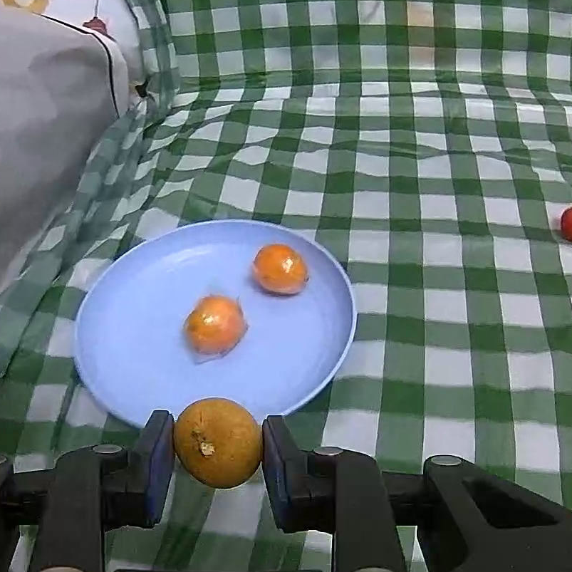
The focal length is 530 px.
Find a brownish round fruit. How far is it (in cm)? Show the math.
Pixel: (219, 442)
Endpoints: (217, 398), (217, 489)
Span in the image = 489 - 398 = 91 px
Physical span ≈ 2.1 cm
Depth = focal length * physical span / span in the image = 530 * 2.1 / 91 = 12.2 cm
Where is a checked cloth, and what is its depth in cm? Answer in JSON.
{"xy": [438, 38], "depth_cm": 54.1}
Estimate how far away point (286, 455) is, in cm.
10.5
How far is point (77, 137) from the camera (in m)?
0.520
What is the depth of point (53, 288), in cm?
41.9
